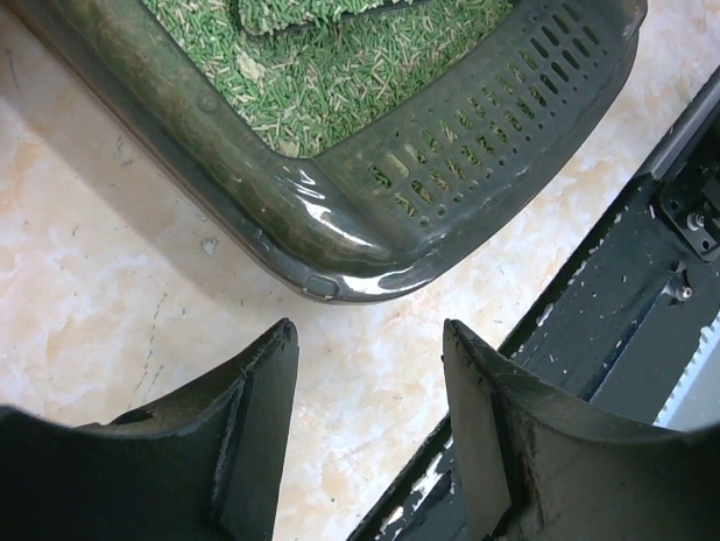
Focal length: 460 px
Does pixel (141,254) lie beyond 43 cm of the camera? nope
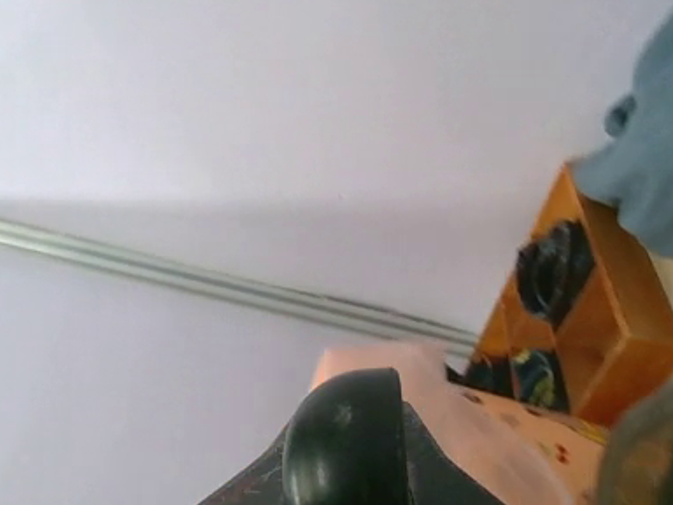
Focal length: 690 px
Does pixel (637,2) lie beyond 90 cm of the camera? nope
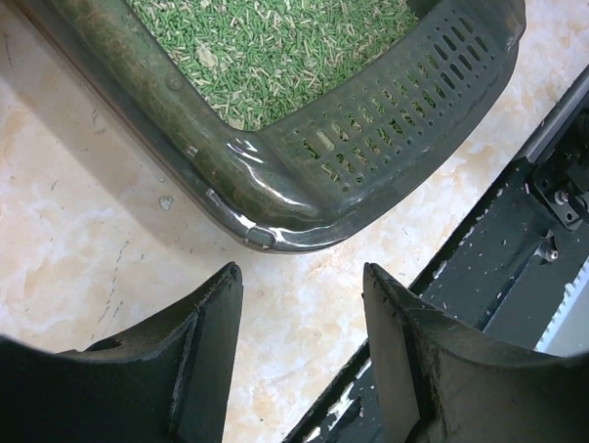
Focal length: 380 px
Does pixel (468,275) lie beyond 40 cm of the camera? nope
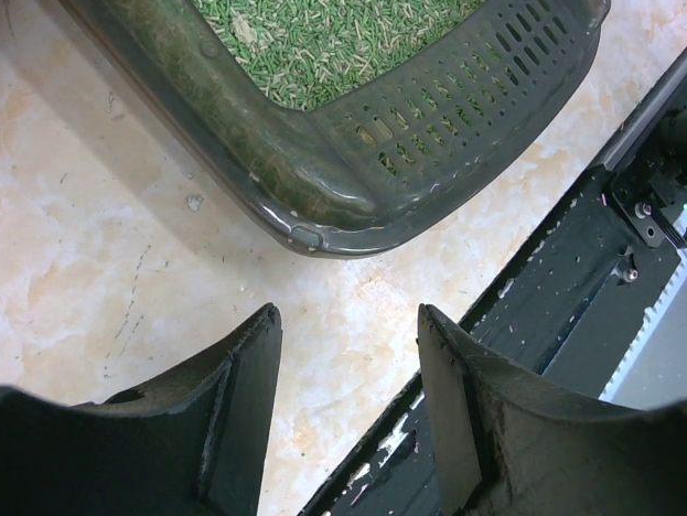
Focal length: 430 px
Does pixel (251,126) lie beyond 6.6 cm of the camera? yep
